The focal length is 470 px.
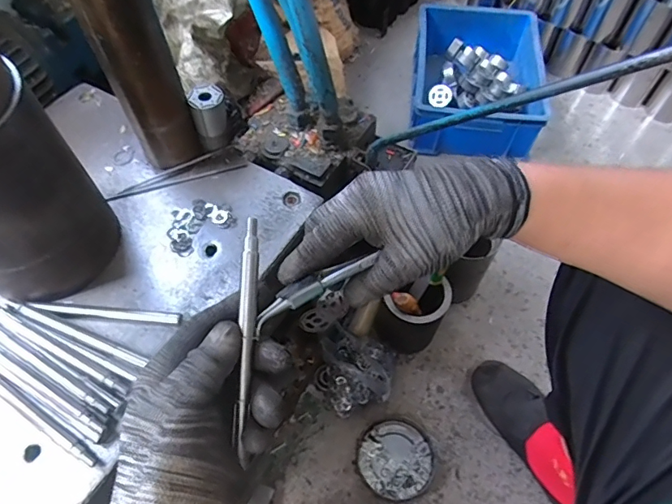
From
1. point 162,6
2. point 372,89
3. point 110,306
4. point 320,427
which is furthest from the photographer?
point 372,89

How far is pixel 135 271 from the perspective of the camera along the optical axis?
0.473 m

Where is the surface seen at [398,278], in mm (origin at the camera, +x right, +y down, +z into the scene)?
(43, 19, 330)

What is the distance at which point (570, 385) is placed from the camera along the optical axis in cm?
48.0

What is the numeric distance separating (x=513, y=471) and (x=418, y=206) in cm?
64.7

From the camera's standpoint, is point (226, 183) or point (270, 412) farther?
point (226, 183)

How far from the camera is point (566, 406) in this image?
490mm

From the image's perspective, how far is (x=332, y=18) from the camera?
1251mm

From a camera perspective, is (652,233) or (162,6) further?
(162,6)

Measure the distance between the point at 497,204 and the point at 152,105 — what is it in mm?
350

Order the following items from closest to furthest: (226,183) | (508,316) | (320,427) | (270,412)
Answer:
(270,412), (226,183), (320,427), (508,316)

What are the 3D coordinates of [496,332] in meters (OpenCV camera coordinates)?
(0.307, 0.154, 0.903)

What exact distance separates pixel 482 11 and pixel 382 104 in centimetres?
34.6

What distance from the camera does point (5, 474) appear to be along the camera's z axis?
1.239 feet

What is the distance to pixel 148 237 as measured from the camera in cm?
49.3

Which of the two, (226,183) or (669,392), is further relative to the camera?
(226,183)

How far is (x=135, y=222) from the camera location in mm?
502

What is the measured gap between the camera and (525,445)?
2.406 feet

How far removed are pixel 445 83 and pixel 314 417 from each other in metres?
0.816

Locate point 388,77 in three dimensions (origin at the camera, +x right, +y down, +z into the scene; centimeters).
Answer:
(14.5, -48.3, 130.4)

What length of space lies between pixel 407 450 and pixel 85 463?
1.784 feet

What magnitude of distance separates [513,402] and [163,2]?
2.727 feet

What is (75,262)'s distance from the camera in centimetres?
43.3
